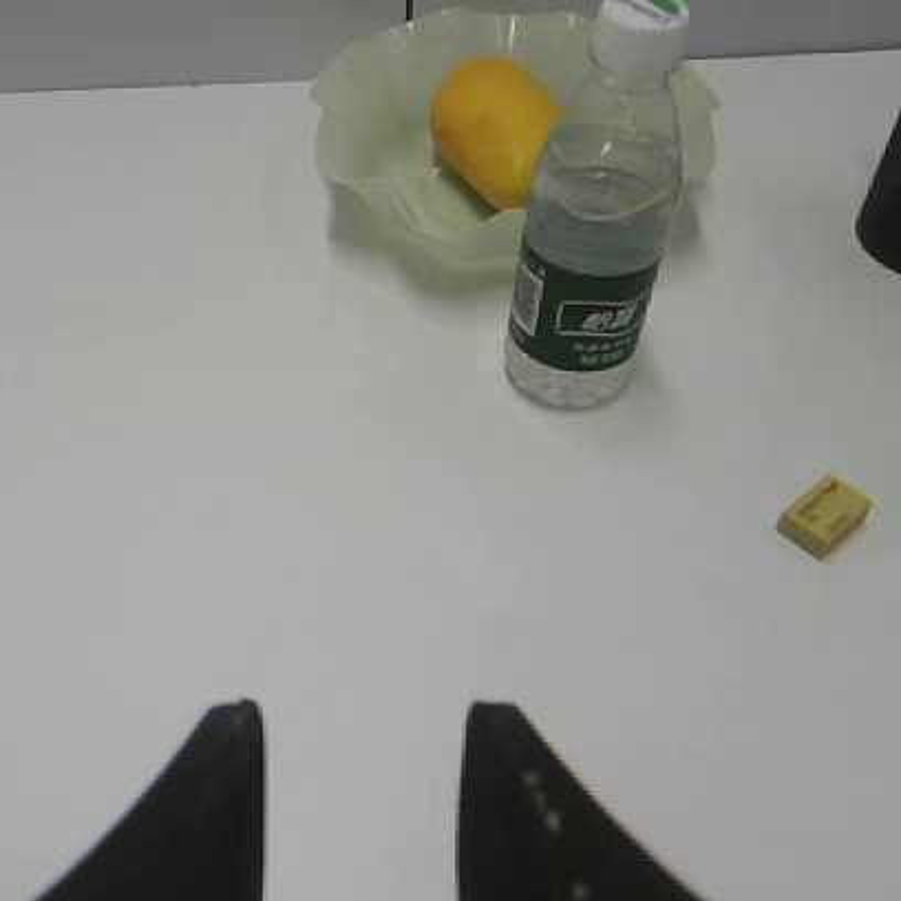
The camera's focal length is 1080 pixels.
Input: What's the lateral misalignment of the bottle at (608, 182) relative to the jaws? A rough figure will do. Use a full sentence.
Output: The left-right offset of the bottle at (608, 182) with respect to the end effector is 10 cm to the right.
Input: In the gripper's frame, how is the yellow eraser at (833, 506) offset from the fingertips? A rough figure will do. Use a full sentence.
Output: In the end effector's own frame, reaching the yellow eraser at (833, 506) takes a move of 19 cm to the right, 9 cm down and 31 cm forward.
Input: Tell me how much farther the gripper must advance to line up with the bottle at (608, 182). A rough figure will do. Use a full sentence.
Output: In the pointing direction, the distance still to close between the jaws and the bottle at (608, 182) is 33 cm.
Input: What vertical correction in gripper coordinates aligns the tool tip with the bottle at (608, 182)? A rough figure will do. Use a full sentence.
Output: For the arm to point straight at the bottle at (608, 182), its up/down shift in gripper coordinates is 4 cm up.
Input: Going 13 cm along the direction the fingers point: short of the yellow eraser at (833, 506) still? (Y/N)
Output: Y
